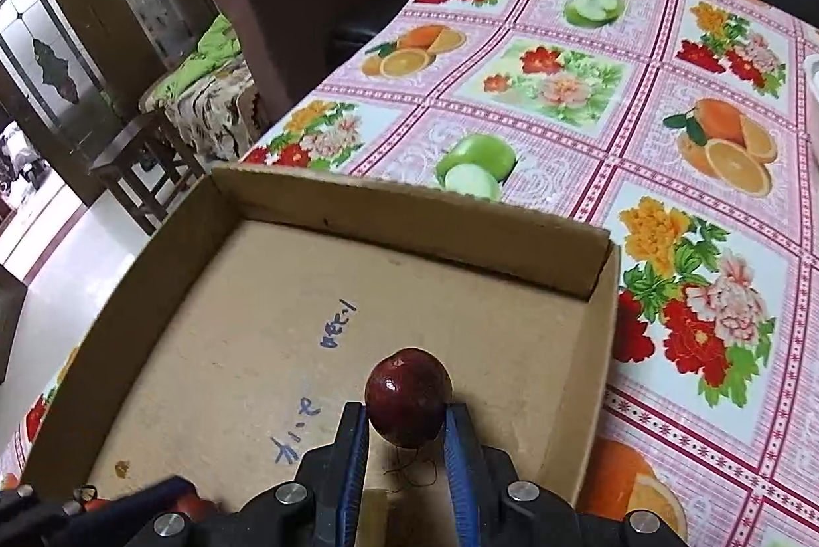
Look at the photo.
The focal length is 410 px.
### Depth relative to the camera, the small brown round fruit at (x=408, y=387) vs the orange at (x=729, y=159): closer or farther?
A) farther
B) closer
B

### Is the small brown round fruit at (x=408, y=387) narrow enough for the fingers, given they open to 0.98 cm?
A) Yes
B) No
B

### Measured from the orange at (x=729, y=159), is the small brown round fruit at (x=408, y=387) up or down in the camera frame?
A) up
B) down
B

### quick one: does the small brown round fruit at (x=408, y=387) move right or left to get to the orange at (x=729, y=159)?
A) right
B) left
A

